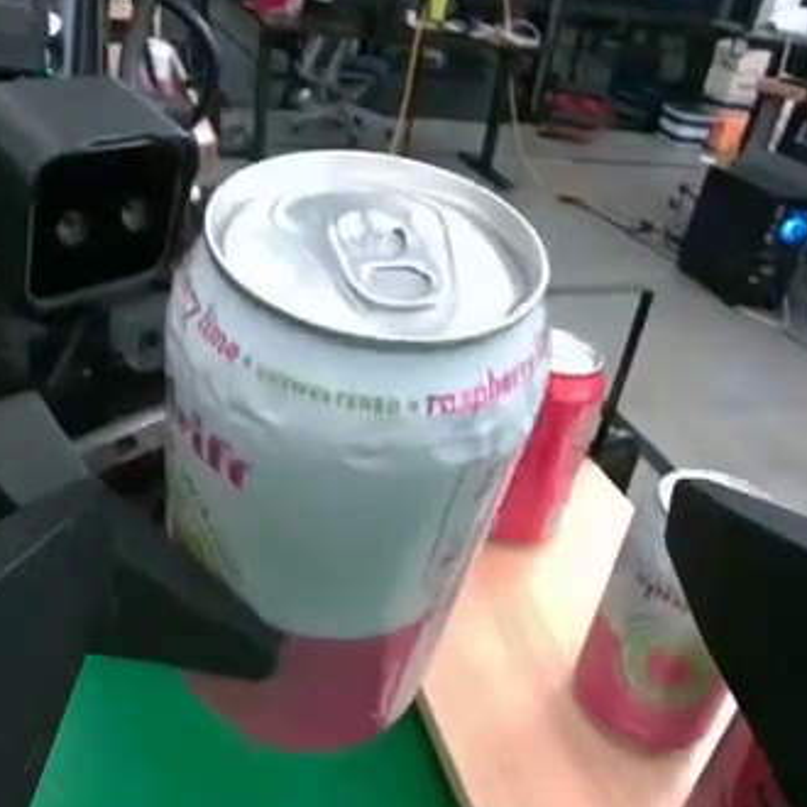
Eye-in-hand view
Suppose the image is mirrored top-to-bottom; is the raspberry-lime can at pixel x=649, y=683 then positioned higher in it than the white-topped can at pixel x=355, y=302?
[A] yes
[B] no
A
Pushing it toward the image centre, which direction does the raspberry-lime can at pixel x=649, y=683 go: left or right?
[A] left
[B] right
A
If the arms must not cross, with one working from the image's left and the other from its right, which object goes to the left arm, the white-topped can at pixel x=355, y=302 or the raspberry-lime can at pixel x=649, y=683?
[A] the white-topped can
[B] the raspberry-lime can
A
Seen from the camera, does reaching the white-topped can at pixel x=355, y=302 from its left put the hand between the red can at pixel x=573, y=399 and the white-topped can at pixel x=355, y=302?
[A] no
[B] yes
A
If the rule is 'grab the red can at pixel x=573, y=399 unless it is closer to the camera than the white-topped can at pixel x=355, y=302', should the red can at pixel x=573, y=399 be grabbed?
[A] yes
[B] no
A
Moving the red can at pixel x=573, y=399 the least distance sideways to touch a side border, which border, right or left, would it touch?
[A] right
[B] left
A
